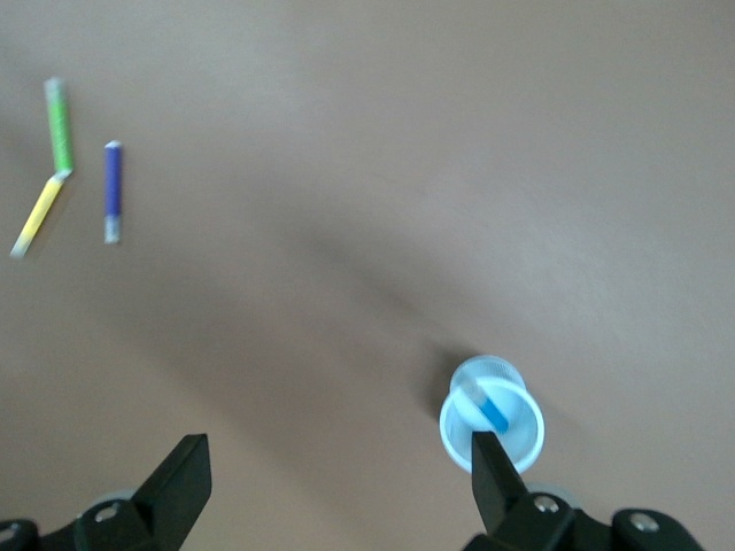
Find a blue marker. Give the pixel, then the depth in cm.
[493, 406], 47.2 cm
